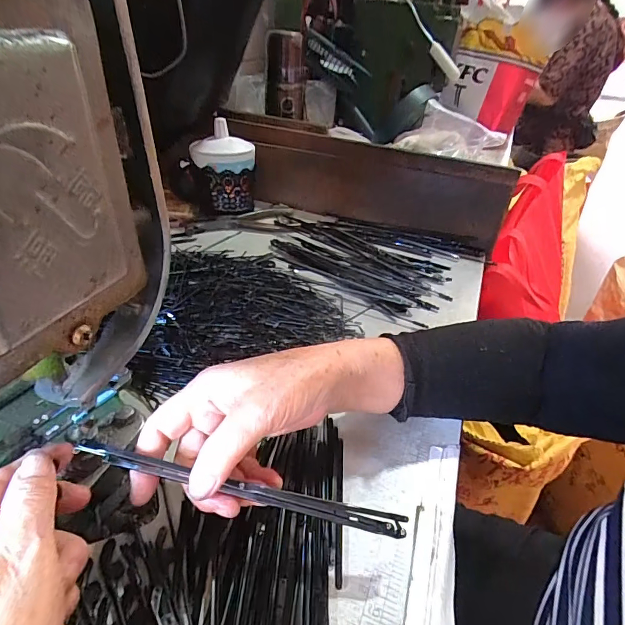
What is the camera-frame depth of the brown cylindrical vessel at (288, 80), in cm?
64.1
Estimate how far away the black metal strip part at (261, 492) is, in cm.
22.6
